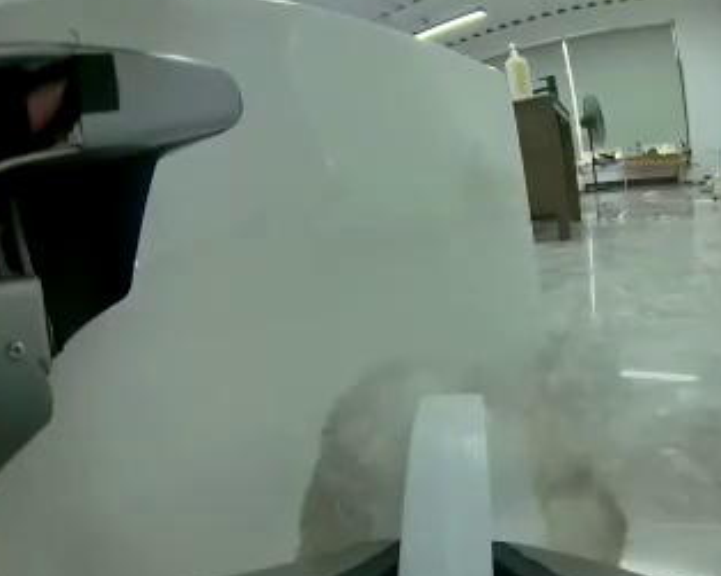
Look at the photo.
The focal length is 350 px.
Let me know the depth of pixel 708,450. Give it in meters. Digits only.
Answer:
0.262
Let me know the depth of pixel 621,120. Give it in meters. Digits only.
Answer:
4.253
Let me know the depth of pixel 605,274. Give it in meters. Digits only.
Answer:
1.014
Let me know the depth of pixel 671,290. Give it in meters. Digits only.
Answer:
0.740
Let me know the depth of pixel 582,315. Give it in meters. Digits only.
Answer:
0.766
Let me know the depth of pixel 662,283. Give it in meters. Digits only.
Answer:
0.802
